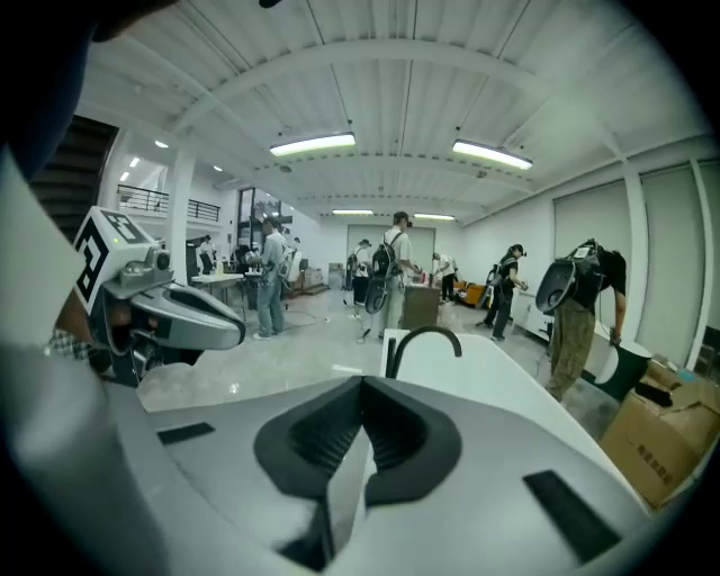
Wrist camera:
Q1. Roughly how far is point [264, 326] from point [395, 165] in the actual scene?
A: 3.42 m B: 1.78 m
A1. A: 3.42 m

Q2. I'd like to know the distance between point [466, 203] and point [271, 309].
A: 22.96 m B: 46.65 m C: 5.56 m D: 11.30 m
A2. C: 5.56 m

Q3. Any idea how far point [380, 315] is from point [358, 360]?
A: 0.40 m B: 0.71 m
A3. B: 0.71 m

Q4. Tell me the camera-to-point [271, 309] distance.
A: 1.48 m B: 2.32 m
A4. B: 2.32 m

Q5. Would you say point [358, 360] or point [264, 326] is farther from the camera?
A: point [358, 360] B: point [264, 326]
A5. B: point [264, 326]

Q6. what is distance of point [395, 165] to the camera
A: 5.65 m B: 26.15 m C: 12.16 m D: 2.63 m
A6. D: 2.63 m

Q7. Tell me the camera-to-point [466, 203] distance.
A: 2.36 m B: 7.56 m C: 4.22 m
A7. C: 4.22 m

